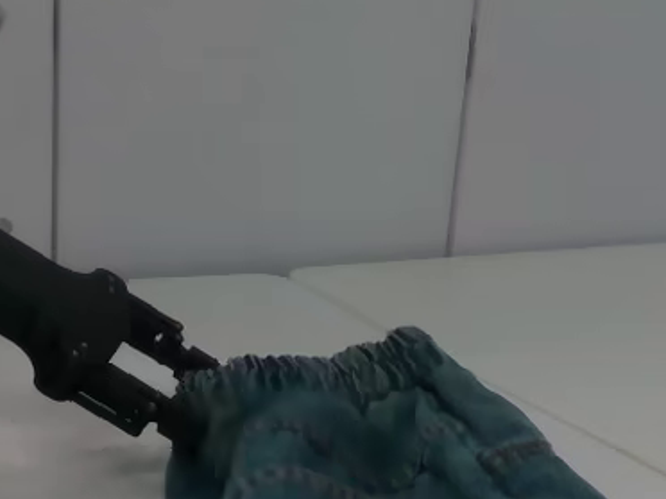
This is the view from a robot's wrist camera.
estimated depth of the spot at <572, 16> (cm): 99.6
depth diff the spot at <530, 254> - the spot at <249, 335> (cm): 31.9
the spot at <518, 183> depth estimate (cm): 103.1
viewer distance to the spot at <58, 335> (cm): 49.4
the spot at <348, 279> depth (from camera) (cm): 92.2
